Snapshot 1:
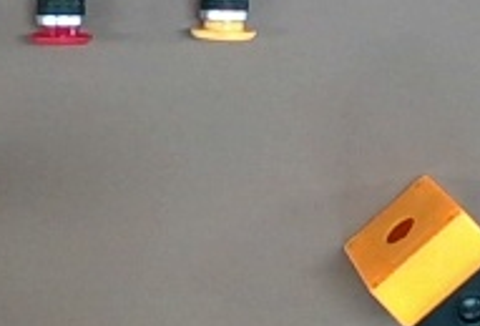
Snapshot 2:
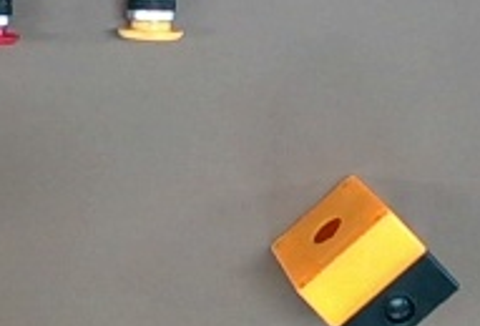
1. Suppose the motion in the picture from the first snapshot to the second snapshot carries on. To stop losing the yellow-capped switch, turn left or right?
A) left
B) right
A
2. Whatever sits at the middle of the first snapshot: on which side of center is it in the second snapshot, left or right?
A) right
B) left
B
